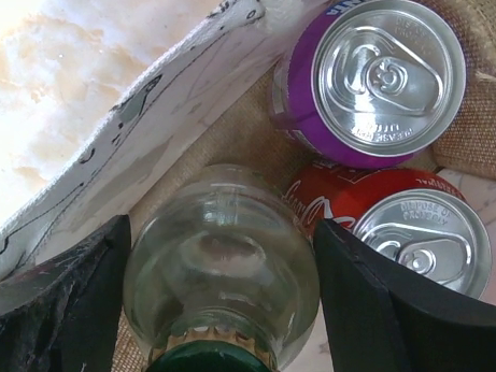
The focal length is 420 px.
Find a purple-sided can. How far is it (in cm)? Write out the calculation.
Position in the image: (368, 88)
Edge pixels: (318, 153), (429, 9)
Apparent size = sqrt((429 - 318)^2 + (153 - 9)^2) = 182 px
Real size: about 6.1 cm
Distance from the camera = focal length * real size / apparent size = 420 * 6.1 / 182 = 14.1 cm
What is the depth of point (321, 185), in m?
0.184
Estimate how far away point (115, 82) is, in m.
0.253
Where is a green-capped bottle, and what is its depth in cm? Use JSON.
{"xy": [222, 287], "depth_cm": 11.1}
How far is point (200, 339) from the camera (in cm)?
9.0
